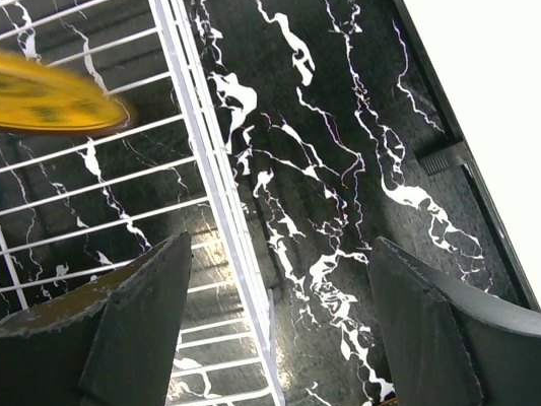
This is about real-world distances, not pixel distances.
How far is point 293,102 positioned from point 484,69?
12.1cm

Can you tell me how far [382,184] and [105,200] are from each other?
8.38 inches

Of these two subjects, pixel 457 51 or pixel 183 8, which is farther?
pixel 183 8

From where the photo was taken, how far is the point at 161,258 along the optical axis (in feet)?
0.387

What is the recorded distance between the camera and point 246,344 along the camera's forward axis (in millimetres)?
318

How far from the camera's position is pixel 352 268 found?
0.292m

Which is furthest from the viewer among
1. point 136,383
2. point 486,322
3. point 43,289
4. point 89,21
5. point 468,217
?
point 43,289

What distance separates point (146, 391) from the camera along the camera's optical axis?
0.342 feet

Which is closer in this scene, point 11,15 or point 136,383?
point 136,383

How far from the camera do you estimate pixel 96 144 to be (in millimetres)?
309

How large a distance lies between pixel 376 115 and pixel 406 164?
40mm

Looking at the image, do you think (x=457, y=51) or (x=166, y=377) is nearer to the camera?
(x=166, y=377)

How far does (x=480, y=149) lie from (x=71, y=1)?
304 mm

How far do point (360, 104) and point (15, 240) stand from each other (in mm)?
301

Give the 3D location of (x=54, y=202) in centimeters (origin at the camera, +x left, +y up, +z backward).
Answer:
(17.5, 0.0, -32.4)

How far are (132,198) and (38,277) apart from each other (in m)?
0.115

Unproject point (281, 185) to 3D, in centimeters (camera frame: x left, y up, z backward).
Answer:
(-0.8, 1.3, -29.0)

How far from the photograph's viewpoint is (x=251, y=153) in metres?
0.289

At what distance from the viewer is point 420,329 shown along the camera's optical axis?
9.4cm

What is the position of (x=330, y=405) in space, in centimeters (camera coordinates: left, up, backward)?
(-4.8, -16.1, -31.5)

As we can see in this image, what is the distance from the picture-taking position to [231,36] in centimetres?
27.7

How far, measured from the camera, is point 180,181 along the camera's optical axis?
303mm

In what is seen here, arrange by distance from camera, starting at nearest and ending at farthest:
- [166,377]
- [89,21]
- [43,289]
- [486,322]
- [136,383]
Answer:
[486,322], [136,383], [166,377], [89,21], [43,289]
